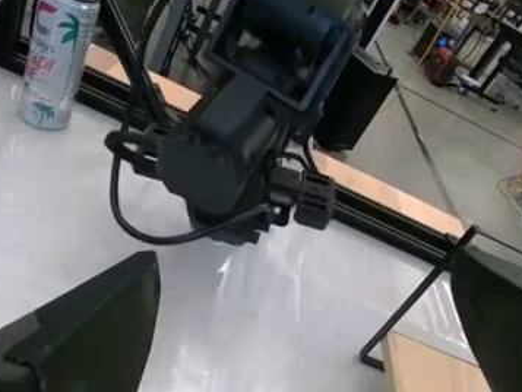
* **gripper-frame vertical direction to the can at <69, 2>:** Up.
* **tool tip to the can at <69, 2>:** 0.446 m.
